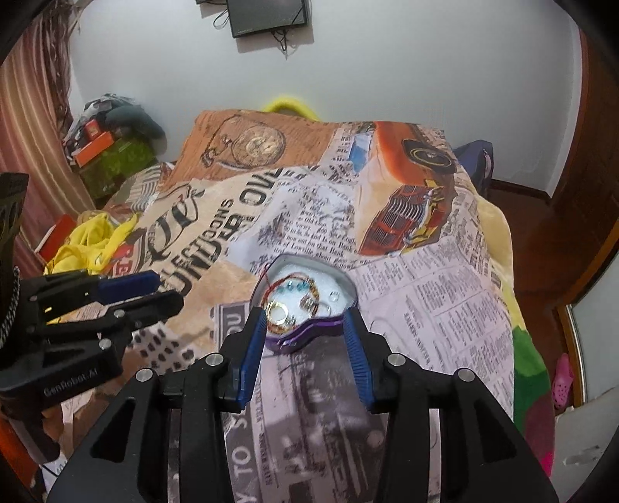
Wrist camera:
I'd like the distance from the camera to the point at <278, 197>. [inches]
The point at <278, 197> sits about 12.5 inches away.

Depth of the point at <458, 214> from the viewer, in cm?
Its depth is about 31.4 centimetres.

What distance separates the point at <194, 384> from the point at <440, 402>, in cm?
Best guess: 8.3 centimetres.

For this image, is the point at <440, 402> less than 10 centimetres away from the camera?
yes

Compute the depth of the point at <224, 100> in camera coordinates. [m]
The camera is 1.152 metres from the point at <224, 100>.

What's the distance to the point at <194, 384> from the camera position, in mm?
63 millimetres.

